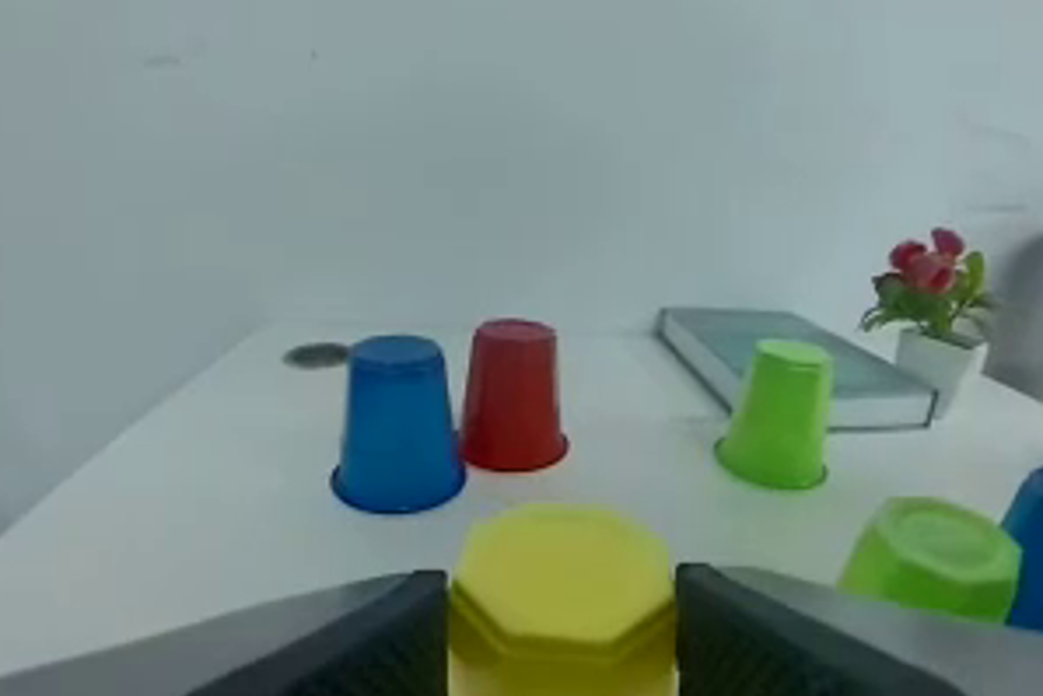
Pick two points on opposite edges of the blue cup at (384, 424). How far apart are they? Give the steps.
Physical size ≈ 5.4 cm
Edges: (344, 424), (453, 424)
Size in pixels = 453 - 344 = 109 px
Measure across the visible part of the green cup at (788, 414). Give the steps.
Physical size ≈ 5.4 cm
Edges: (736, 410), (827, 418)
Size in pixels = √((827 - 736)² + (418 - 410)²) = 91 px
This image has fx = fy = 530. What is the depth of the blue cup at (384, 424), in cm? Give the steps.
Distance = focal length · physical size / size in pixels = 530 · 5.4 / 109 = 26.3 cm
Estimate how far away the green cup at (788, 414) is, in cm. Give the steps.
Distance = focal length · physical size / size in pixels = 530 · 5.4 / 91 = 31.5 cm
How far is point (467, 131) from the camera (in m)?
0.516
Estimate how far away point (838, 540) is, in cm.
24.7
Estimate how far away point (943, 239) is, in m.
0.395
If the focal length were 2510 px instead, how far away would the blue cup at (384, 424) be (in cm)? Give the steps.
Distance = focal length · physical size / size in pixels = 2510 · 5.4 / 109 = 124.3 cm
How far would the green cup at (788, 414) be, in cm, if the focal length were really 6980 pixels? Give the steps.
Distance = focal length · physical size / size in pixels = 6980 · 5.4 / 91 = 414.2 cm
